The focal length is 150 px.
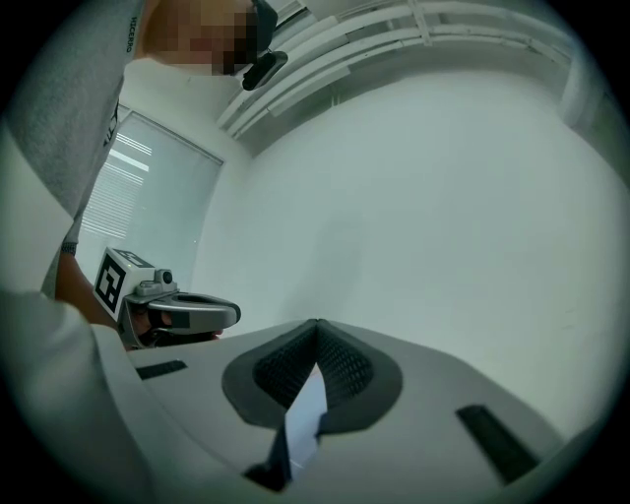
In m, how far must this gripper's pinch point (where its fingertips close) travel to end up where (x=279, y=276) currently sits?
0.750

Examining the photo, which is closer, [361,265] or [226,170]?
[361,265]

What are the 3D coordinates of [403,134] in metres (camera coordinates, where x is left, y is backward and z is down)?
(-0.484, -0.633, -0.628)

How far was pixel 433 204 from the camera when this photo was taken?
491 millimetres

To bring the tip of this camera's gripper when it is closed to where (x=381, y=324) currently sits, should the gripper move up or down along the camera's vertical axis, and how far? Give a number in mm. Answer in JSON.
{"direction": "down", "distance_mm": 227}

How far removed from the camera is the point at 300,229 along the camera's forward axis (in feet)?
2.713

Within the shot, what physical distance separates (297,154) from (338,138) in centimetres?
36.5

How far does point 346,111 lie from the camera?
0.935 m

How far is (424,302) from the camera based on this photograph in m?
0.428

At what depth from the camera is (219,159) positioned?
4.254 ft

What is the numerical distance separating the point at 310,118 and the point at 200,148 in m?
1.155

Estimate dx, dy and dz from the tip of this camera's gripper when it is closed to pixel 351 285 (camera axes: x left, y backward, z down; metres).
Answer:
(-0.155, -0.479, 0.102)

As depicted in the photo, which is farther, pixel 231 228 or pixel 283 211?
pixel 231 228

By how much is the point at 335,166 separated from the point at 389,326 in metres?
0.861

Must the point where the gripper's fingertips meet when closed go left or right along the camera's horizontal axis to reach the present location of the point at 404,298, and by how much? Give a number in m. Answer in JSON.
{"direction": "right", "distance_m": 0.323}

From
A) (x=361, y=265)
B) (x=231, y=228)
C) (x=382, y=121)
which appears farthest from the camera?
(x=231, y=228)

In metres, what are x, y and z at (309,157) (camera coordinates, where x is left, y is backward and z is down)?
(0.043, -0.988, -0.655)

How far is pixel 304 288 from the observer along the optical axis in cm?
70.3

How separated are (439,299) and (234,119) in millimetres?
2305

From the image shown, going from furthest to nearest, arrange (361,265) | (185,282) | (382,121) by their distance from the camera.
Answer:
(185,282) → (382,121) → (361,265)

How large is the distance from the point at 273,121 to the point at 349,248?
2165 millimetres

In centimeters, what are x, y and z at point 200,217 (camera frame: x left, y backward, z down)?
(105.0, -114.4, -28.1)

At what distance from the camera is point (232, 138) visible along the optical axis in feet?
4.641

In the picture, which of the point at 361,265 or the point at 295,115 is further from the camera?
the point at 295,115

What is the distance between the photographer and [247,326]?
0.846 m

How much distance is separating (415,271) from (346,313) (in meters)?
0.313

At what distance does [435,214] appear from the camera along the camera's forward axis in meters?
0.479
